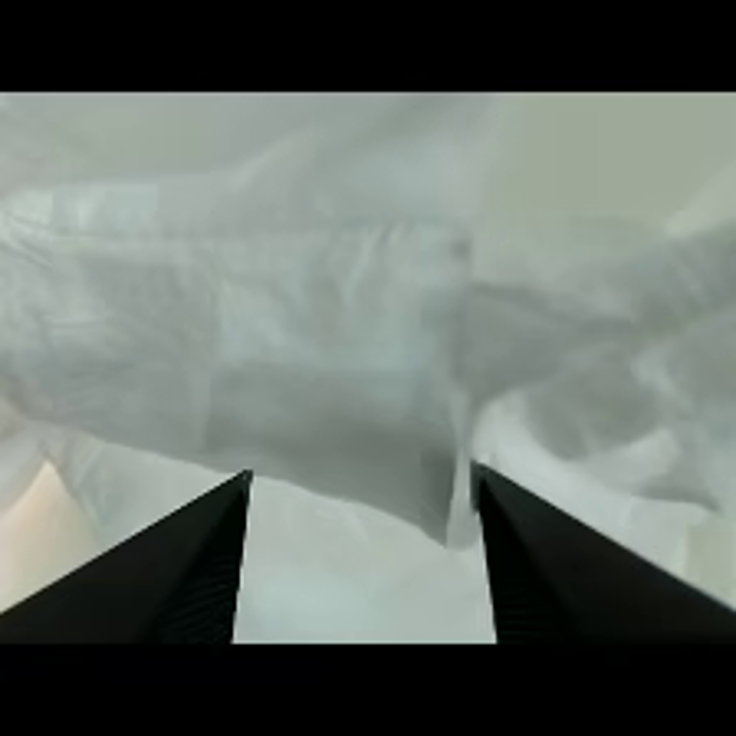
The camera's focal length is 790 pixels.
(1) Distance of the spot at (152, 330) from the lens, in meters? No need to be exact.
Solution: Approx. 0.30 metres
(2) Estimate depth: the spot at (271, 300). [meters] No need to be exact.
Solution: Approx. 0.31 metres
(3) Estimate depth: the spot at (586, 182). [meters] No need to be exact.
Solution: Approx. 0.33 metres
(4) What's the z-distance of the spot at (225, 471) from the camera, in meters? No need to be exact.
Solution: Approx. 0.30 metres
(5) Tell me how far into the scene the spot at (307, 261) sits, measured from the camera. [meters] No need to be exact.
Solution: Approx. 0.31 metres
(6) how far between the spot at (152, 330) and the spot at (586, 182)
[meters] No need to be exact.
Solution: Approx. 0.19 metres
